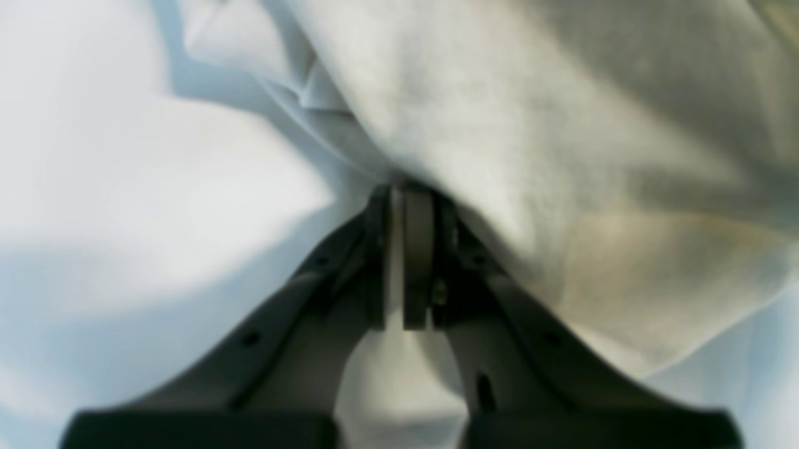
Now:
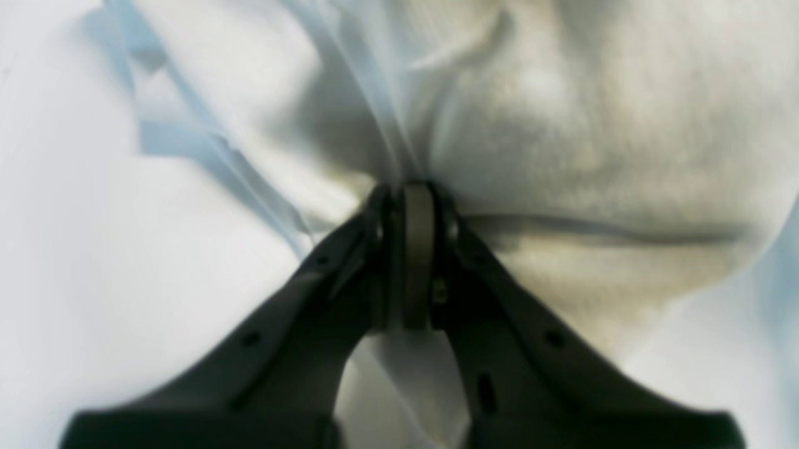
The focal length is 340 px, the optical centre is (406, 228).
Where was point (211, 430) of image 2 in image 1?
on the gripper
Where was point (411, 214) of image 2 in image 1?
on the gripper
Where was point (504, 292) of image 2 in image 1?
on the gripper
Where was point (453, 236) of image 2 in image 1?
on the gripper
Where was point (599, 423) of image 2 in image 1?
on the gripper
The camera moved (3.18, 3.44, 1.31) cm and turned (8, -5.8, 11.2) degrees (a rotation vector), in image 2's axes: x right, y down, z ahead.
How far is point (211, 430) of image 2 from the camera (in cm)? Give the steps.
Match in image 1: it moves with the camera, so can't triangulate
Estimated depth: about 3.8 cm
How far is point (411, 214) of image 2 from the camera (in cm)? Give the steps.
Match in image 1: it moves with the camera, so can't triangulate
Estimated depth: about 9.4 cm
